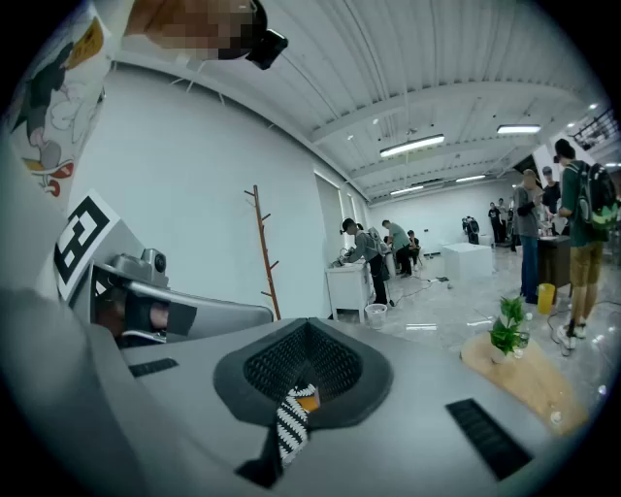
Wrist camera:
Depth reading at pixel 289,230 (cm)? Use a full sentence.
The camera depth at pixel 289,230 is 154 cm.
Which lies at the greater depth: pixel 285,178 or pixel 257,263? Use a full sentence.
Between pixel 285,178 and pixel 257,263, the more distant from the lens is pixel 285,178.
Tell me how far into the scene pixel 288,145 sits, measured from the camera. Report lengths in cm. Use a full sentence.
The distance from the camera to pixel 288,145 is 164 cm.
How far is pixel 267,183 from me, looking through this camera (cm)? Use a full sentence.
The z-distance from the camera to pixel 267,183 is 132 cm.
